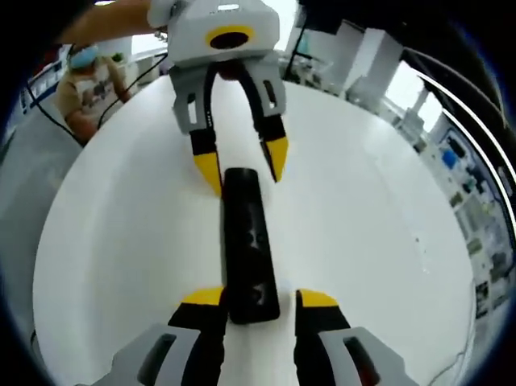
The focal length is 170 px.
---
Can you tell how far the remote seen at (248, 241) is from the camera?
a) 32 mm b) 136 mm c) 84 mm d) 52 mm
b
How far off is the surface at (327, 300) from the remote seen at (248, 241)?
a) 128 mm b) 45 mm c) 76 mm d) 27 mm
c
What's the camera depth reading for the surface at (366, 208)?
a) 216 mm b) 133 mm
a
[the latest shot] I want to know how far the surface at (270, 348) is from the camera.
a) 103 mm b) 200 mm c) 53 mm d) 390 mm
a
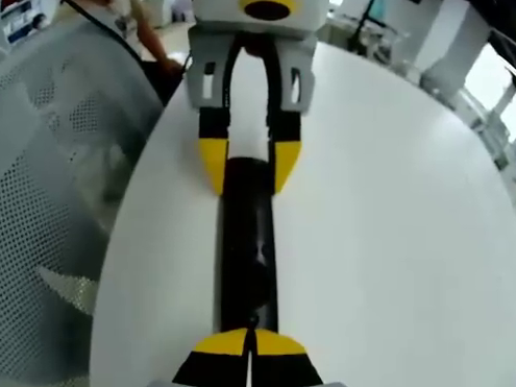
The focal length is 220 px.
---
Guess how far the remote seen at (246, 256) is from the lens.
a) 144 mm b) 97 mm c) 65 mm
a
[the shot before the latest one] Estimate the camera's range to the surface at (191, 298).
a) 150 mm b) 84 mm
b
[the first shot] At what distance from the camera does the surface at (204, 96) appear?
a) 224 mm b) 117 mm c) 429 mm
b
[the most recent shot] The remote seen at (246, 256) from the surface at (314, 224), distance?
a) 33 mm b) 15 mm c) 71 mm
c
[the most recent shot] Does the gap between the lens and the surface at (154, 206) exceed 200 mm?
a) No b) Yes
a
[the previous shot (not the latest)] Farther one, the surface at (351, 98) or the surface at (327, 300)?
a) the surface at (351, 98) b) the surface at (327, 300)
a
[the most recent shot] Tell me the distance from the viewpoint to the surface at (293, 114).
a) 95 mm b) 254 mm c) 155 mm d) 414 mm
c
